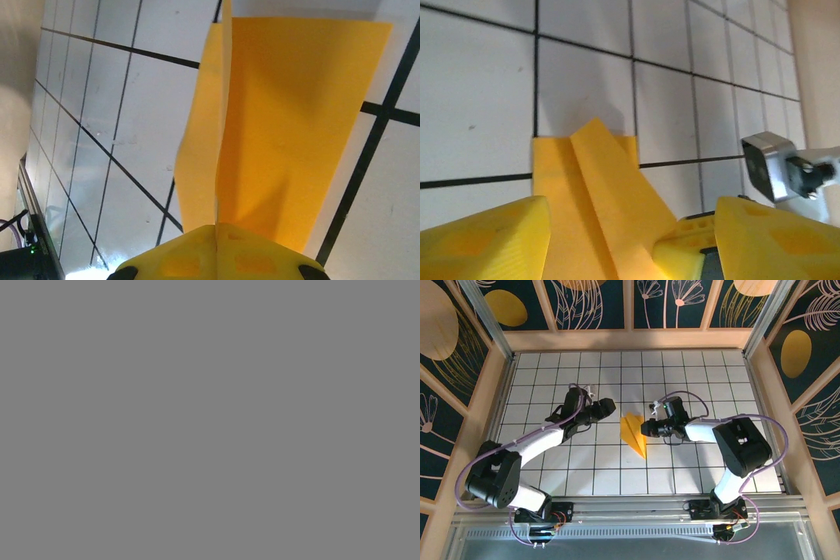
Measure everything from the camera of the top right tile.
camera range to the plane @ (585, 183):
224 mm
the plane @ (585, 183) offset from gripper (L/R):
left by 32 mm
